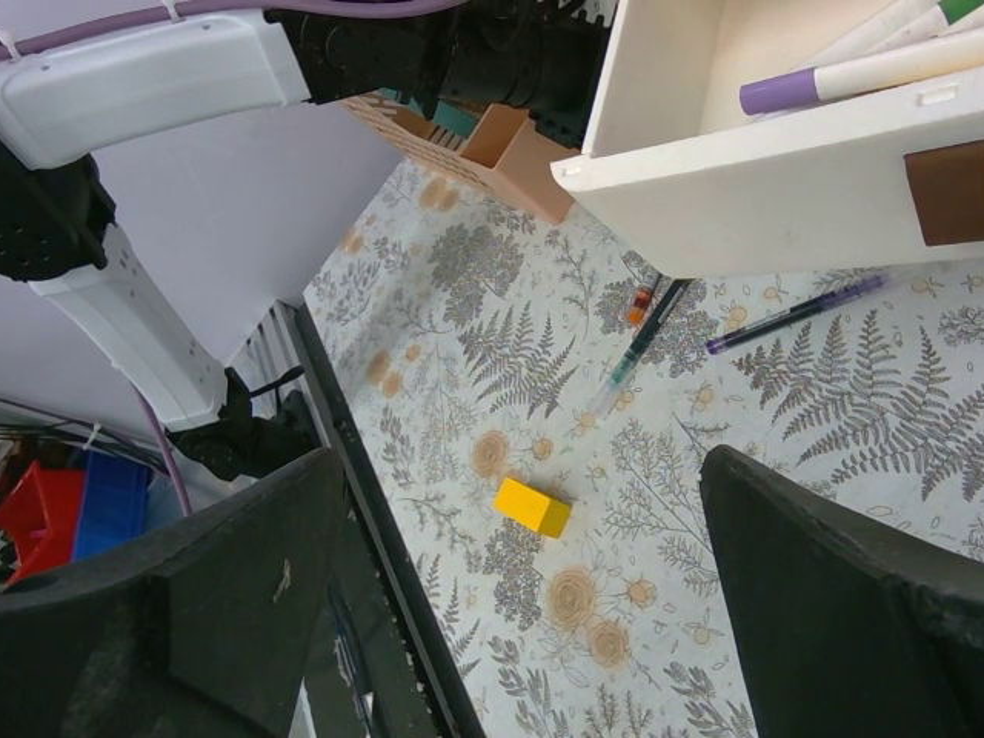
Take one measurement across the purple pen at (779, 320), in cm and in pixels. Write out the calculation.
Actual size ≈ 11.5 cm
Edge pixels: (708, 349), (889, 276)
Size in the image = √((889 − 708)² + (349 − 276)²) = 195 px
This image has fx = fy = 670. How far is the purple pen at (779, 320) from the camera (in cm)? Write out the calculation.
Depth = focal length × actual size ÷ size in the image = 670 × 11.5 ÷ 195 = 39.5 cm
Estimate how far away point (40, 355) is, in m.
0.85
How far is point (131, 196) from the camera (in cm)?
79.1
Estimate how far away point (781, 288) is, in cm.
43.3
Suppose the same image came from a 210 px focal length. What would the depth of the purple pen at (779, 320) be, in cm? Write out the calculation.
Depth = focal length × actual size ÷ size in the image = 210 × 11.5 ÷ 195 = 12.4 cm
